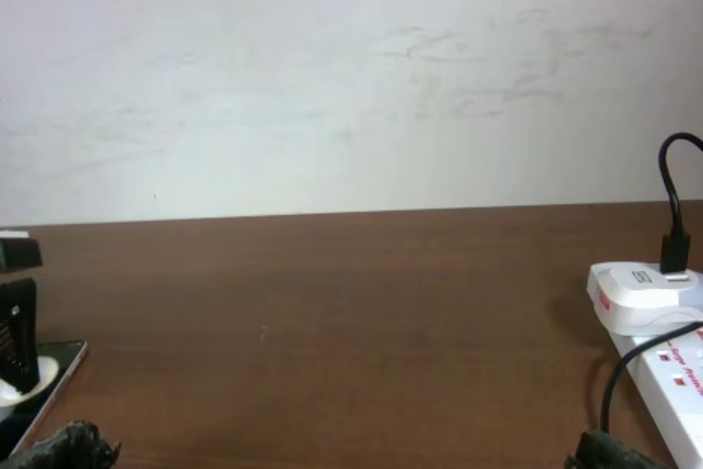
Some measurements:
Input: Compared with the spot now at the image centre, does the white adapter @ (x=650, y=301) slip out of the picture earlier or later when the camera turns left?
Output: Earlier
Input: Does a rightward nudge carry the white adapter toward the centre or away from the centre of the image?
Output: Away from the centre
